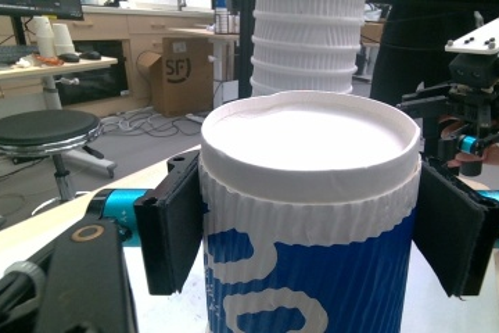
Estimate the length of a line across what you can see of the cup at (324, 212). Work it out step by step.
Physical size: about 5.4 cm
Endpoints: (205, 212), (410, 212)
Apparent size = 410 - 205 = 205 px
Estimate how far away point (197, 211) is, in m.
0.089
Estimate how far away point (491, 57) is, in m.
0.290
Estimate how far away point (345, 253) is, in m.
0.070
